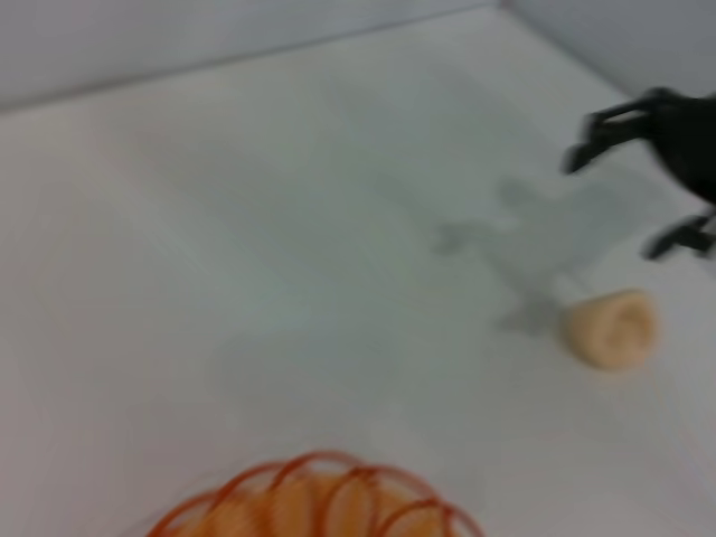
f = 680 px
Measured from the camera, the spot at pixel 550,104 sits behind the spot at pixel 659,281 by 0.152 metres.
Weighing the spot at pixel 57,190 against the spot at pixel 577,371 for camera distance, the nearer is the spot at pixel 57,190.
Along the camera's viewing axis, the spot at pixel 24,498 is 0.282 metres out.
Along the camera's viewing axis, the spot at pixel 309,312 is 0.409 metres out.
